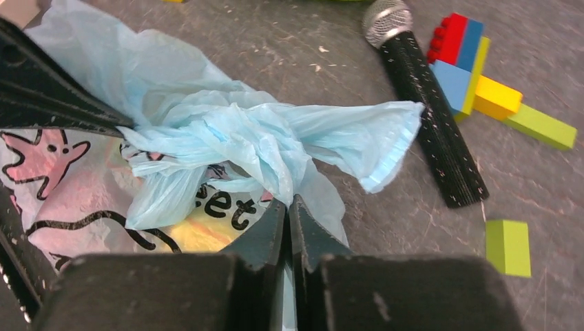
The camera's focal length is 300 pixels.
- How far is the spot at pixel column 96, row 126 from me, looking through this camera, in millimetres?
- The camera is 163 millimetres from the spot at pixel column 96, row 126.
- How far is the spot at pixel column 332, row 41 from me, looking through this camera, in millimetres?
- The camera is 344 millimetres from the spot at pixel column 332, row 41.
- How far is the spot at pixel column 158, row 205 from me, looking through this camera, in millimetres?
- The camera is 197 millimetres from the spot at pixel column 158, row 205.
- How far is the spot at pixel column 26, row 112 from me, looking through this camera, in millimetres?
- The camera is 129 millimetres from the spot at pixel column 26, row 112.
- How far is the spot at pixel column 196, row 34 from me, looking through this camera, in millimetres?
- The camera is 337 millimetres from the spot at pixel column 196, row 34.
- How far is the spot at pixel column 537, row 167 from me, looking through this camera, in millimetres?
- The camera is 323 millimetres from the spot at pixel column 537, row 167.
